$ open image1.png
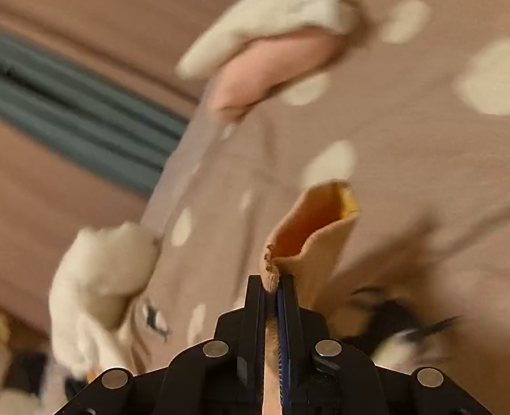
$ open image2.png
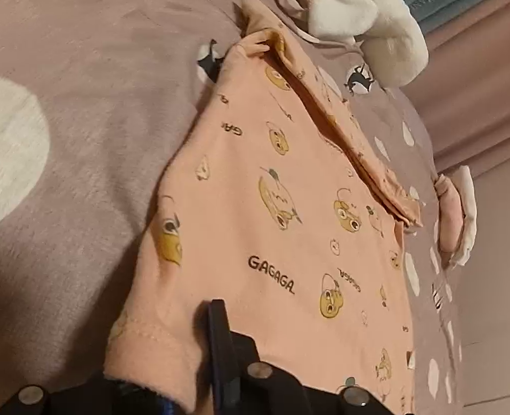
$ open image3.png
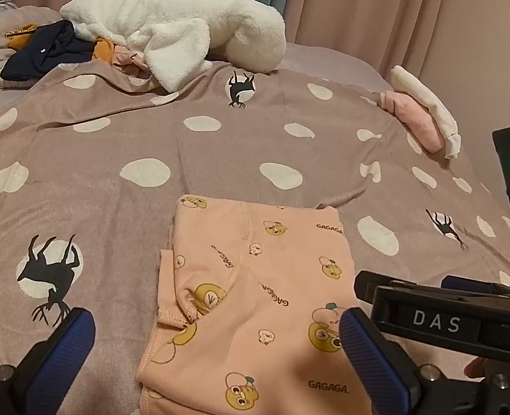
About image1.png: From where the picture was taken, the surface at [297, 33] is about 34.4 centimetres away.
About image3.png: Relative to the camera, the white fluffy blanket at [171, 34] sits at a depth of 49.7 centimetres.
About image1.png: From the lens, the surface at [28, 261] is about 126.9 centimetres away.
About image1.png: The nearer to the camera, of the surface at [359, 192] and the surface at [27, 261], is the surface at [359, 192].
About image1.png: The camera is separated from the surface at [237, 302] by 34.0 centimetres.
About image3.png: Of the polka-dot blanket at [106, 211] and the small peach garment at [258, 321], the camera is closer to the small peach garment.
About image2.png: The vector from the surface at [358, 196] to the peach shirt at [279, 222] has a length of 16.1 centimetres.
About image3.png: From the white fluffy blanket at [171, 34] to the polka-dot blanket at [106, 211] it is 42.3 centimetres.
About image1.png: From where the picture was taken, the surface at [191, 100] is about 114.2 centimetres away.
